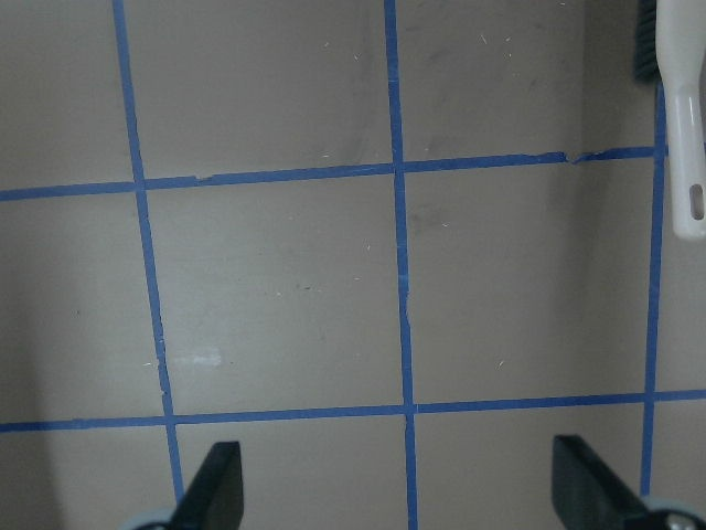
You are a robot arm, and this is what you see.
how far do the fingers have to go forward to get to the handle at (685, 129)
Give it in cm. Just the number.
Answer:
25.7
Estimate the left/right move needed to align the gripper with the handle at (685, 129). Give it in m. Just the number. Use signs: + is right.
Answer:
0.245
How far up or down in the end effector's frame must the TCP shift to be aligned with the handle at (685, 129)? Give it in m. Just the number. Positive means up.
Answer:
0.140
